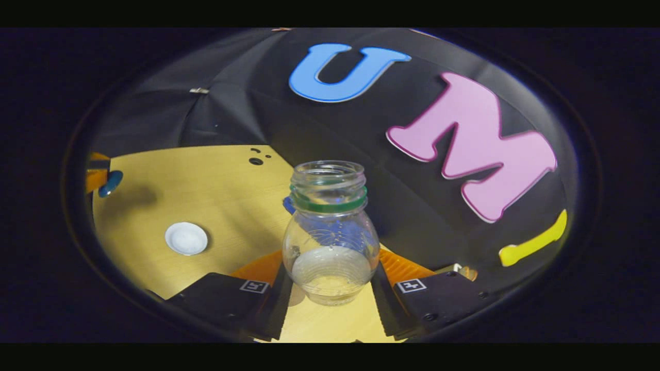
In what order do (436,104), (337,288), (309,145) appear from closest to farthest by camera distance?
1. (337,288)
2. (436,104)
3. (309,145)

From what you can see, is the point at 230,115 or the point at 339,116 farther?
the point at 230,115

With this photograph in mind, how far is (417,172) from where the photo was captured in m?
0.297

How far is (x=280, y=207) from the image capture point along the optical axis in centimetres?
41.4

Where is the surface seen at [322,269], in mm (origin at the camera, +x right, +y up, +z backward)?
(-5, -50, -88)

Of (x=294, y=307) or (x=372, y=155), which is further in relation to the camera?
(x=372, y=155)

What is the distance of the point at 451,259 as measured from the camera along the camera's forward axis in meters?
0.303

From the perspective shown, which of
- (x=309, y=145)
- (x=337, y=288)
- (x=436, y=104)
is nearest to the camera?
(x=337, y=288)

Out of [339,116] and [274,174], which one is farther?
[274,174]

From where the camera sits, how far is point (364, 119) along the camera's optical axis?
309 mm

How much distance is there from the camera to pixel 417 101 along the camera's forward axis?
209mm

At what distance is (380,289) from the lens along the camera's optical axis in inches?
3.23

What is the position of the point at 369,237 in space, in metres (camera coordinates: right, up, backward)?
(0.025, -0.029, -0.096)

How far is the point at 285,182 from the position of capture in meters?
0.503

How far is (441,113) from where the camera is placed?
0.190 m

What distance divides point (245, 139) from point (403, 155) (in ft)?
2.162

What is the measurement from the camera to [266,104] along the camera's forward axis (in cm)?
45.5

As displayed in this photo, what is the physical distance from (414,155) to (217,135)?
76.1 centimetres

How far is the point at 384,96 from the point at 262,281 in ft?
1.278

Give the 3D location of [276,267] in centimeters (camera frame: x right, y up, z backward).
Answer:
(-4.2, -6.1, -10.3)

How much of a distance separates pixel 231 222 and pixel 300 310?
256 millimetres

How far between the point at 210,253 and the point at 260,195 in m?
0.238

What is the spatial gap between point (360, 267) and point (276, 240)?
0.951 ft
